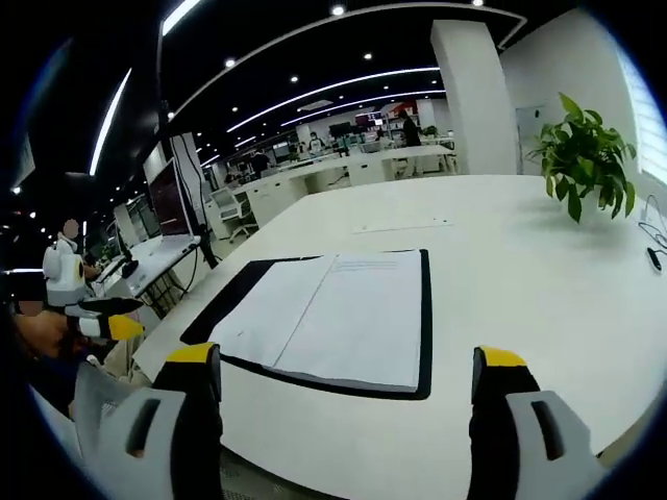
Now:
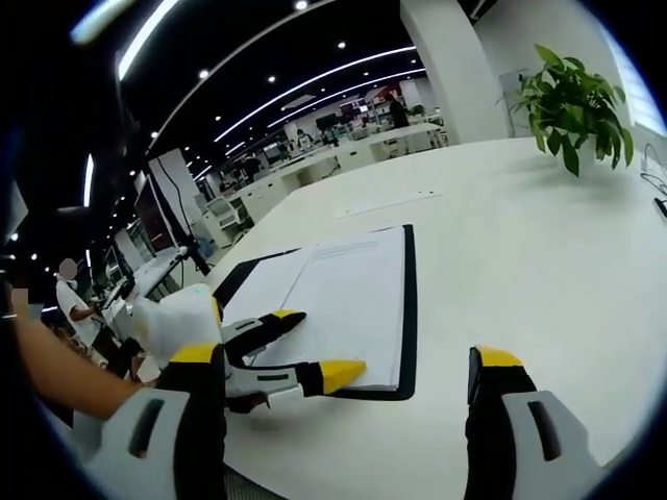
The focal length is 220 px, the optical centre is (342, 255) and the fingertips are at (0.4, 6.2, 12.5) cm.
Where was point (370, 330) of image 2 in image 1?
[391, 340]
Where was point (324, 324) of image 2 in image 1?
[346, 331]
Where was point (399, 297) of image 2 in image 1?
[417, 315]
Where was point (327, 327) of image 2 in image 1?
[349, 334]
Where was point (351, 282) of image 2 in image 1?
[372, 297]
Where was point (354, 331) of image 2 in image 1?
[376, 340]
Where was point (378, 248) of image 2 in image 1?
[397, 268]
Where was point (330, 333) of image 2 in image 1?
[352, 340]
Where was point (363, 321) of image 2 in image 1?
[384, 332]
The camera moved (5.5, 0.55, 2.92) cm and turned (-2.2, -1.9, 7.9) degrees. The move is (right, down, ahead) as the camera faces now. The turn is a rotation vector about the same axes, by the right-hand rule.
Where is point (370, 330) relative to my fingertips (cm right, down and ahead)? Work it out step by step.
Match in image 1: (391, 340)
Lens distortion: too large to triangulate
Depth: about 23.3 cm
Right of the camera: about 3.2 cm
Down from the camera: about 8.4 cm
Offset = (right, down, depth) - fingertips = (3.2, 8.4, 23.3) - (0.4, 6.2, 12.5) = (2.8, 2.2, 10.8) cm
Is that point where the fingertips would close? no
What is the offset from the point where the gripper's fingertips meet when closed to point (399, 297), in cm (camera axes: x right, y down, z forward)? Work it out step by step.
Match in image 1: (417, 315)
Lens distortion: too large to triangulate
Depth: about 25.8 cm
Right of the camera: about 7.0 cm
Down from the camera: about 5.1 cm
Offset = (right, down, depth) - fingertips = (7.0, 5.1, 25.8) - (0.4, 6.2, 12.5) = (6.6, -1.1, 13.3) cm
Is that point where the fingertips would close? no
